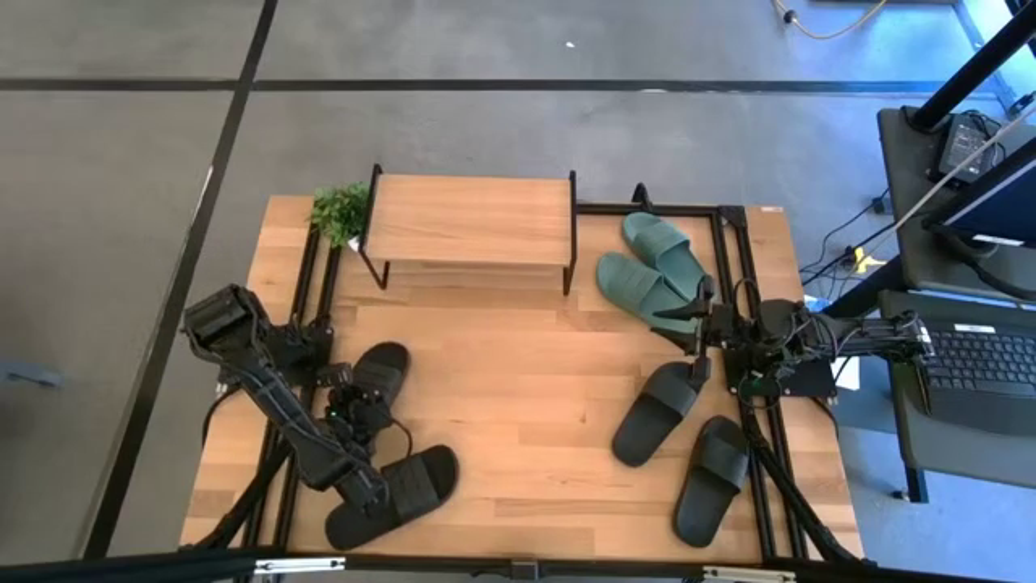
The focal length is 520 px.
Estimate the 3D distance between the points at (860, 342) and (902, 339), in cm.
6.9
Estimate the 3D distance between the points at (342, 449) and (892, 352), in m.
0.94
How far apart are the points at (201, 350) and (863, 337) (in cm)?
99.4
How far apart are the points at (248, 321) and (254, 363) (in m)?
0.07
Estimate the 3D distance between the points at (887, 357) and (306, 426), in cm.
99.4
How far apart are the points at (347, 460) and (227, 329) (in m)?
0.24
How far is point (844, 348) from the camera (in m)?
0.92
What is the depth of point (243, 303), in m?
0.68
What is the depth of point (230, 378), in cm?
63.9
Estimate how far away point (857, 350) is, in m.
0.92
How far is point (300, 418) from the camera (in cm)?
68.9
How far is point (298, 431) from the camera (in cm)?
69.2
